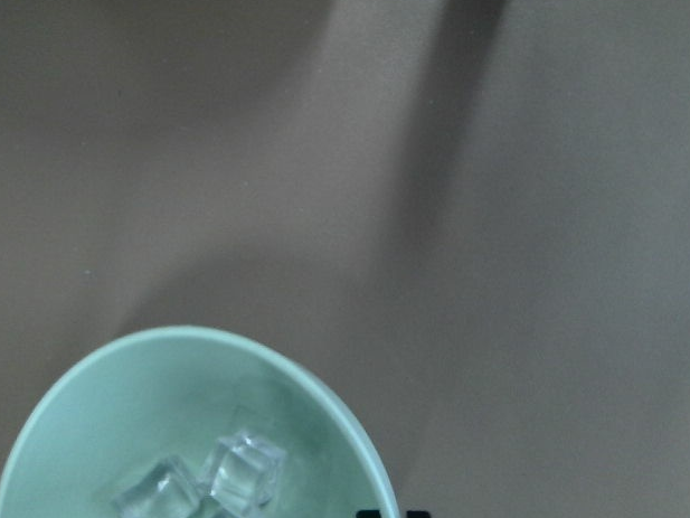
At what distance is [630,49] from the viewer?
0.211m

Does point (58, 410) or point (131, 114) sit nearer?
point (58, 410)

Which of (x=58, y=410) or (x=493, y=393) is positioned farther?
(x=493, y=393)

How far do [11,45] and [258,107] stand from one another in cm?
11.2

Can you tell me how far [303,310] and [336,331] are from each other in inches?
0.63

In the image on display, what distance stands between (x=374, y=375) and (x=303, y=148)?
0.321 ft

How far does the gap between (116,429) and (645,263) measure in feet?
0.703

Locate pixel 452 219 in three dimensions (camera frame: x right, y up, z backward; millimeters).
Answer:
(44, 16, -211)

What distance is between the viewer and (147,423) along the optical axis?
194 millimetres

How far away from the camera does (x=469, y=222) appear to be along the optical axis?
0.692 feet

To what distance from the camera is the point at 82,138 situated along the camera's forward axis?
22.0cm

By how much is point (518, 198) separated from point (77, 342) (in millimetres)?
191

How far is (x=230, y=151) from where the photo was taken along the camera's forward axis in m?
0.217

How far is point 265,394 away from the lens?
202 mm

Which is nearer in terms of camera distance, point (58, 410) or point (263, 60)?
point (58, 410)

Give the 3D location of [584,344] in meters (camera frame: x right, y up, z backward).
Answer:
(0.096, -0.034, -0.206)

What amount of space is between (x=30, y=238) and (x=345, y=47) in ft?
0.509

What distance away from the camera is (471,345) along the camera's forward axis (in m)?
0.208

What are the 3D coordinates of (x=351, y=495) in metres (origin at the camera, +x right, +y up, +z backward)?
(0.003, -0.092, -0.201)

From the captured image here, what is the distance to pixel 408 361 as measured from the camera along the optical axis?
0.686ft

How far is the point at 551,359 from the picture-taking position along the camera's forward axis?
0.678ft
